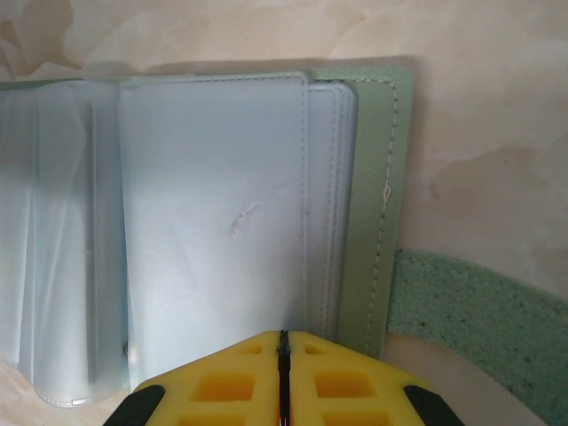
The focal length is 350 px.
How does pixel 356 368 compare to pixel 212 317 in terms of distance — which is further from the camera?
pixel 212 317

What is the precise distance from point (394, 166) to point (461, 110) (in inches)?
0.74

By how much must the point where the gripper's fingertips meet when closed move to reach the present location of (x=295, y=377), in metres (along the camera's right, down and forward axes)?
(0.002, -0.004, -0.027)

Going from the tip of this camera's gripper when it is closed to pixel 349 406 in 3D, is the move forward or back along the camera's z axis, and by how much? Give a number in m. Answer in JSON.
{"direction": "back", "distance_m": 0.035}

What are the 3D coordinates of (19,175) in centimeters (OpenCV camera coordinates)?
(-8.0, -1.3, 10.4)

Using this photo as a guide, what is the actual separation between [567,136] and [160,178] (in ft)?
0.314

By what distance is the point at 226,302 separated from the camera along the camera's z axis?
0.096 meters

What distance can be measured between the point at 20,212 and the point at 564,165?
0.469 feet

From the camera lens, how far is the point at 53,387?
10.6 centimetres

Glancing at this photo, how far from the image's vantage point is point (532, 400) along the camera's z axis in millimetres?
78

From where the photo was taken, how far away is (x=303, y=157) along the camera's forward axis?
85mm

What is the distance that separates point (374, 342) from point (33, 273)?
10.2cm

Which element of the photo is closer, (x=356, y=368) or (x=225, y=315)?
(x=356, y=368)

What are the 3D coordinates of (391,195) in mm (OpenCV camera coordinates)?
(26, -5, 83)

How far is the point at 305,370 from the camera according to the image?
2.72 inches

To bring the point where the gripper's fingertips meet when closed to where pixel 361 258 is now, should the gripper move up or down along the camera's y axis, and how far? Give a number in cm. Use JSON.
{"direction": "up", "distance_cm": 2.5}

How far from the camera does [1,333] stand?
0.387 ft

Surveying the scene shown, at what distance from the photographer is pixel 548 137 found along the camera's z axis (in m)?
0.072

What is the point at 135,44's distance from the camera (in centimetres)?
10.8

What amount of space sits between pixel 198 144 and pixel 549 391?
3.95 inches

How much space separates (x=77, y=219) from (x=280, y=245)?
2.28 inches

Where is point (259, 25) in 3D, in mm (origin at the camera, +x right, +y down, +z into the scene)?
(-7, -51, 93)

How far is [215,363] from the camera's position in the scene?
7.2 cm

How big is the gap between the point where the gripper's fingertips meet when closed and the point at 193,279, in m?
0.032
